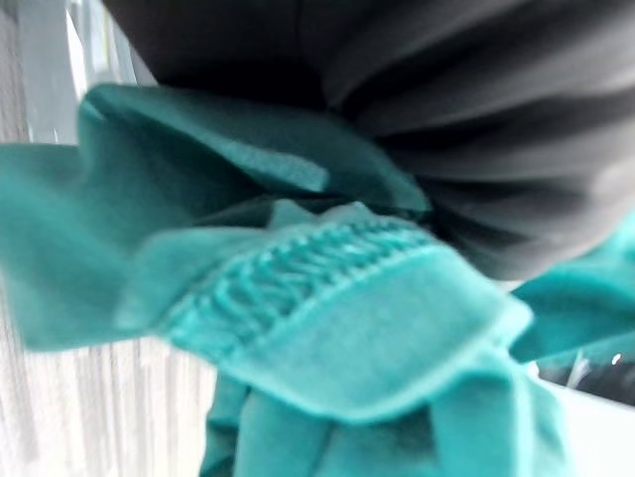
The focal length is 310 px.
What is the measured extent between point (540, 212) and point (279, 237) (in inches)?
2.44

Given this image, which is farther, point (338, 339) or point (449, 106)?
point (338, 339)

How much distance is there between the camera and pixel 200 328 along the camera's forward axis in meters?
0.074

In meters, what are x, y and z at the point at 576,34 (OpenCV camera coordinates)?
(0.040, -0.035, 0.048)

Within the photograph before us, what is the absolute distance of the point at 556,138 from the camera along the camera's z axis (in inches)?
2.62

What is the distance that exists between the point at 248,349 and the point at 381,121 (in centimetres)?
6.4

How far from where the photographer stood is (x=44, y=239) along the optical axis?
85 mm

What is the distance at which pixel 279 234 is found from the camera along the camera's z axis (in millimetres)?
70

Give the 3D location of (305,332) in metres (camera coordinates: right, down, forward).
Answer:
(-0.005, 0.021, 0.086)

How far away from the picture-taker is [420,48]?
61 mm

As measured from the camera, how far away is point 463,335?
7.2 centimetres

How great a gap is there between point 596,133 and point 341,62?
0.057m

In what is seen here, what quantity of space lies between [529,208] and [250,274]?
7.1 cm

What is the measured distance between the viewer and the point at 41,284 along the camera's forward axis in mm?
86

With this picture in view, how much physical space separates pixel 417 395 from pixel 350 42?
3.19 inches

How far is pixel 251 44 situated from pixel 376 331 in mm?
76

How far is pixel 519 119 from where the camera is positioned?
0.220ft

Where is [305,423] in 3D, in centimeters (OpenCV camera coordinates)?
(-0.4, 3.8, 7.1)

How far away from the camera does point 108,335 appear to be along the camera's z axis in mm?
86
